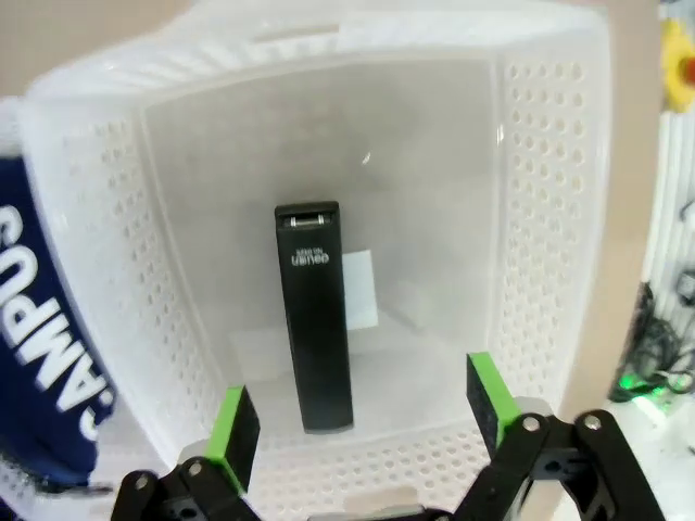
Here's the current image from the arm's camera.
How wide must the gripper open to fit around the stapler at (316, 315)?
A) 0.6 inches
B) 1.1 inches
Answer: B
What's the z-distance of the stapler at (316, 315) from the camera?
A) 3.4 inches
B) 14.2 inches
C) 7.0 inches
D) 1.7 inches
Answer: C
